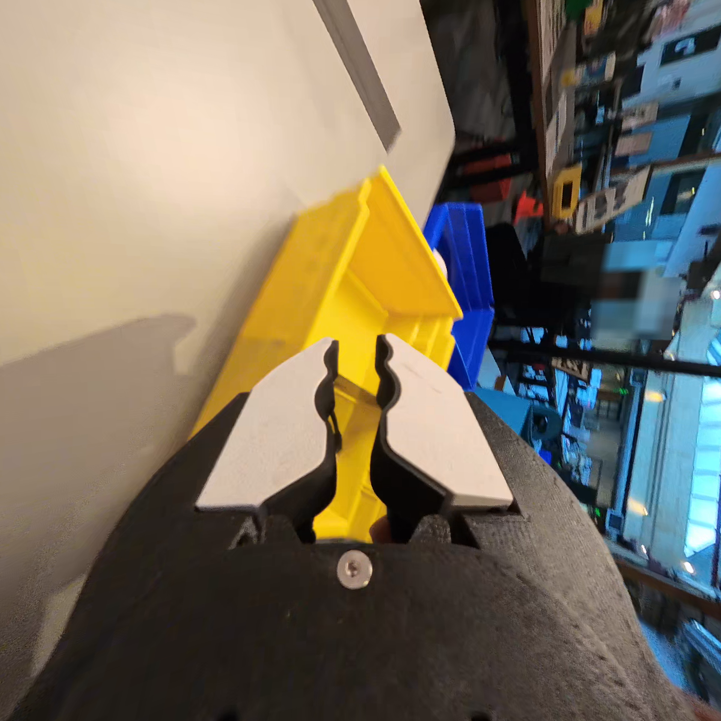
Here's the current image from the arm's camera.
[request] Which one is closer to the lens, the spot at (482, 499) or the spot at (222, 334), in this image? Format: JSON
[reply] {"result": "spot at (482, 499)"}
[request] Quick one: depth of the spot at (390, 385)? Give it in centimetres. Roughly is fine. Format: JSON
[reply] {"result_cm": 10}
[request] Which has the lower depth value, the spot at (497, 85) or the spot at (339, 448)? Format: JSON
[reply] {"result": "spot at (339, 448)"}
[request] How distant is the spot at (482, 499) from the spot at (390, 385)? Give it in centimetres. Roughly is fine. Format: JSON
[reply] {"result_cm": 4}
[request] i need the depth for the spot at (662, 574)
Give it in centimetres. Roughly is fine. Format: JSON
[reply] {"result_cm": 412}
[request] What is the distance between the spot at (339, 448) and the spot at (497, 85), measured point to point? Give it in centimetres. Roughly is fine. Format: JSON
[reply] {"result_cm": 383}
